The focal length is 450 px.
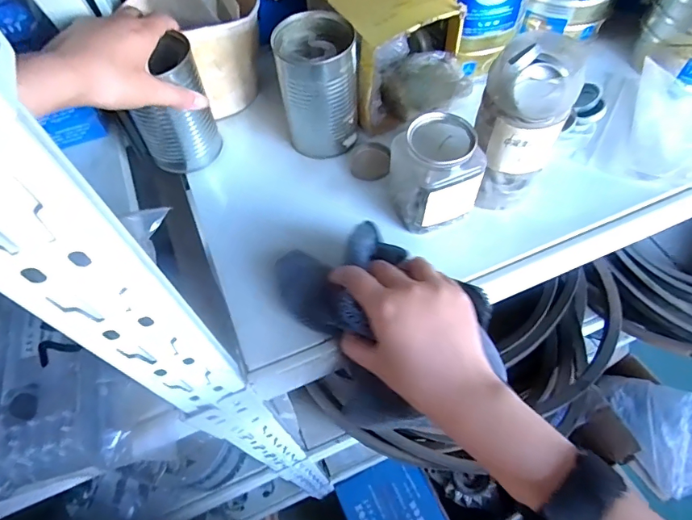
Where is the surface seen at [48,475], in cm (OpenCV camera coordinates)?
(-20.6, 14.9, 31.4)

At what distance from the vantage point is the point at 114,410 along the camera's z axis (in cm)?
32.9

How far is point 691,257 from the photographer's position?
2.650 ft

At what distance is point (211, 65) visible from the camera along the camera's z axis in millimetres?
448

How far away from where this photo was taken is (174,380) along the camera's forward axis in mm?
293

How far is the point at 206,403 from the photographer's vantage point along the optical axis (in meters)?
0.345

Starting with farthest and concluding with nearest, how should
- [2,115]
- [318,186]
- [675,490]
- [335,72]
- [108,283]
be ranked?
1. [675,490]
2. [318,186]
3. [335,72]
4. [108,283]
5. [2,115]

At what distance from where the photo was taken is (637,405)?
45.03 inches

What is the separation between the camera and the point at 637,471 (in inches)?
42.95

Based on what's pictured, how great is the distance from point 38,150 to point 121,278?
0.074 m

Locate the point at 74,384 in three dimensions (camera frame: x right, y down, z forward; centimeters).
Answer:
(-19.1, 8.8, 31.9)

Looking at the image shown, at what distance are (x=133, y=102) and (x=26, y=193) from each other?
9.10 inches

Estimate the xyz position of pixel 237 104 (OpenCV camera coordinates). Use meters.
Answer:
(-0.120, -0.172, 0.502)

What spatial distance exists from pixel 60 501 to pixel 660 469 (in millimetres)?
1220

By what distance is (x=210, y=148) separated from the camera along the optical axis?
18.57 inches

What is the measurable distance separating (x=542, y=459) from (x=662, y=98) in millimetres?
414

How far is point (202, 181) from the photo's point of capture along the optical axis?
1.554 feet

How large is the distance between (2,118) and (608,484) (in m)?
0.304

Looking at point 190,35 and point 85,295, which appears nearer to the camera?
point 85,295

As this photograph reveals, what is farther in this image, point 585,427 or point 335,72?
point 585,427

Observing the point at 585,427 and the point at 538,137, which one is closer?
the point at 538,137

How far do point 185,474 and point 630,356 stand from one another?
121.5cm

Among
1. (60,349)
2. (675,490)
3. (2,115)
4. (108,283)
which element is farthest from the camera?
(675,490)
